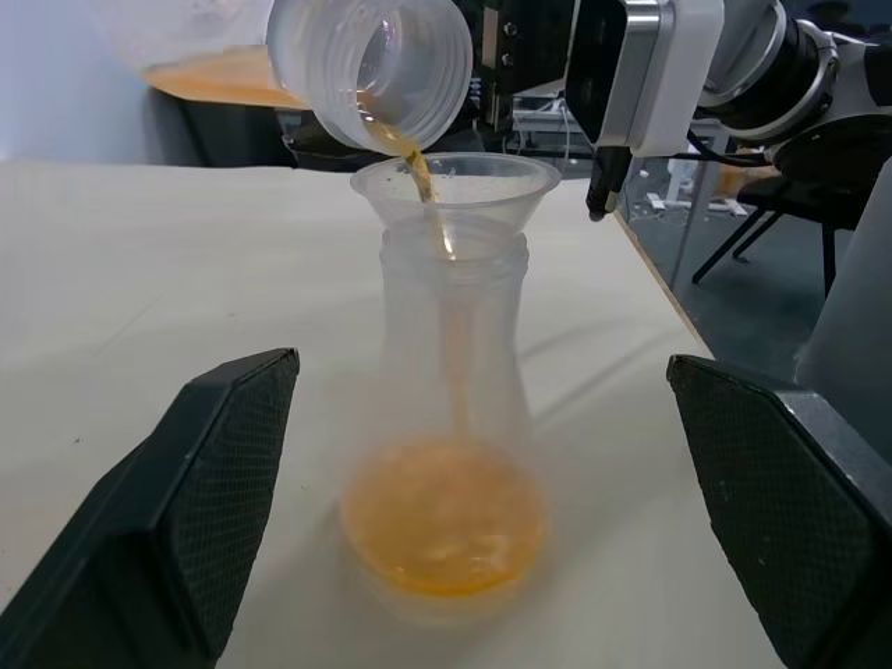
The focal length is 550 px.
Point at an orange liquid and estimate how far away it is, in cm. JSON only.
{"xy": [443, 516], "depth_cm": 21.6}
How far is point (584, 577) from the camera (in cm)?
19.7
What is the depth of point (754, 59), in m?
0.258
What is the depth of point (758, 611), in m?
0.074
